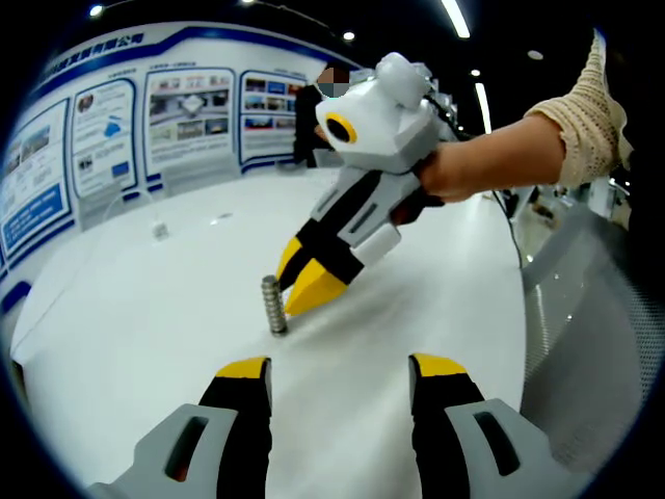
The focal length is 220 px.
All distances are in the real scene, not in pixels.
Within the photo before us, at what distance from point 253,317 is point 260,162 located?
94.34 inches

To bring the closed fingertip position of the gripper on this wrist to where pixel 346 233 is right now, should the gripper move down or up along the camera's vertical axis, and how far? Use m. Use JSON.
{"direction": "up", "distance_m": 0.073}

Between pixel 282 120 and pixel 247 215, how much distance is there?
229.2cm

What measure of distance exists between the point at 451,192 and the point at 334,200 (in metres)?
0.10

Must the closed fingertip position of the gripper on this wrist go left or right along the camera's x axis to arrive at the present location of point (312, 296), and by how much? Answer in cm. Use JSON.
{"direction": "left", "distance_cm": 2.0}

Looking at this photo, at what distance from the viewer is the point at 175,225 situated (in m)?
0.43

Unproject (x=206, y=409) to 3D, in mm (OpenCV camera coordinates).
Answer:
(-42, 50, 49)

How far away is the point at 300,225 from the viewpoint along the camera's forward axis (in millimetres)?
423

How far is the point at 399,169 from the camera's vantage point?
0.440ft

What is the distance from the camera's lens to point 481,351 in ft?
0.51

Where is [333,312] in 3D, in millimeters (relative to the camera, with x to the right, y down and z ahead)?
(-3, 57, 212)

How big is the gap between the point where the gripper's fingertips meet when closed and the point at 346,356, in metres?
0.06

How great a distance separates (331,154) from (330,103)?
1.49 meters

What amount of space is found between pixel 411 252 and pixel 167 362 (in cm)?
34.4

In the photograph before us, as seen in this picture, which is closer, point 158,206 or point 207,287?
point 207,287

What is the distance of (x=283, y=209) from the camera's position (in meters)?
0.51

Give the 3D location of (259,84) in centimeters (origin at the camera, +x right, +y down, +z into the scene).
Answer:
(-82.7, -183.1, 174.5)

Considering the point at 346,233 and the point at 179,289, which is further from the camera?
the point at 179,289

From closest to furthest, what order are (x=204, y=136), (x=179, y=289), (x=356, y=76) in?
(x=179, y=289), (x=204, y=136), (x=356, y=76)

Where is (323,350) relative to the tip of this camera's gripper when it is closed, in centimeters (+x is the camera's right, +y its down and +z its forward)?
(-1.4, 2.0, 5.4)

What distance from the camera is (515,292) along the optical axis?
229mm

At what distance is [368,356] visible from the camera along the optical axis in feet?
0.54

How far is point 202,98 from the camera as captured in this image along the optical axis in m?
1.38

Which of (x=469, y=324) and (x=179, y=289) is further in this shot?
(x=179, y=289)

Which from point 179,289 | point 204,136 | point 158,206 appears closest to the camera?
point 179,289

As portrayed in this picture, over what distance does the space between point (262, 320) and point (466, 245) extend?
0.36 meters

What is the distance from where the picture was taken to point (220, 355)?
0.505ft
